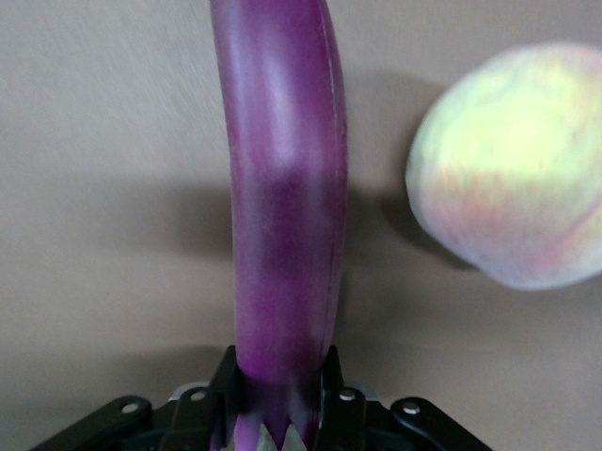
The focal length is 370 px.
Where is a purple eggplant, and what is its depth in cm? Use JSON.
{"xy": [280, 75], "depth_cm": 9.4}
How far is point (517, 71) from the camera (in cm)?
10.2
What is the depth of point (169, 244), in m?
0.152
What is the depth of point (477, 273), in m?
0.170
